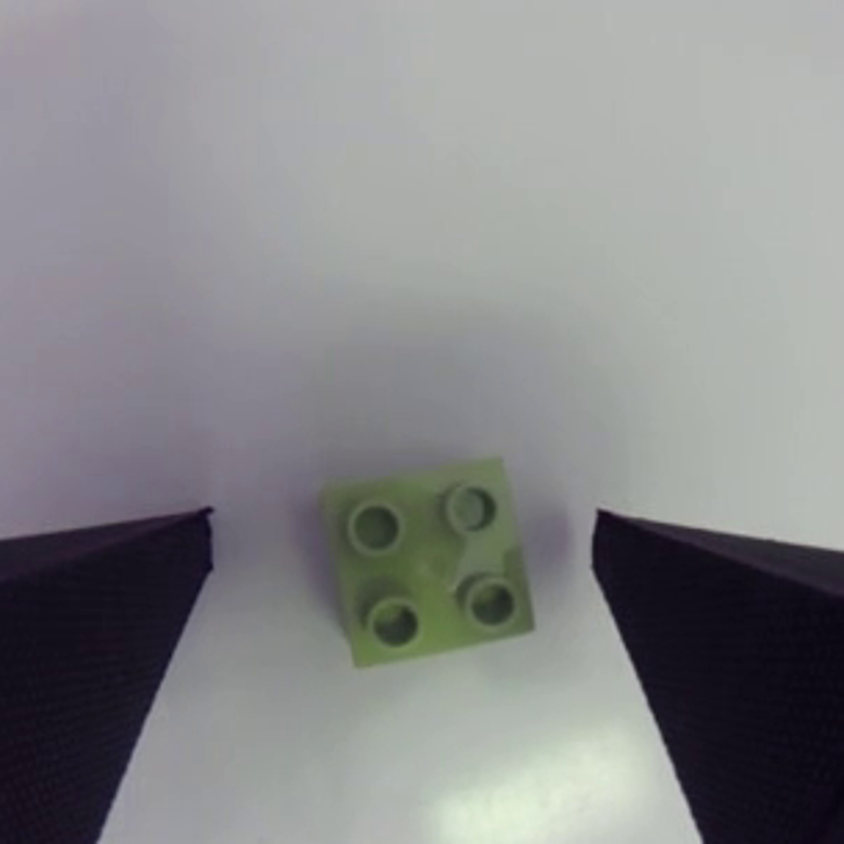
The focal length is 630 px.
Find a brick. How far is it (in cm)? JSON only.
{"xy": [433, 560], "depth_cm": 10.3}
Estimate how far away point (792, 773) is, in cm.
4.7
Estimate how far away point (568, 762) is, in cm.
11.1
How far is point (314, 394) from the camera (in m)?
0.12
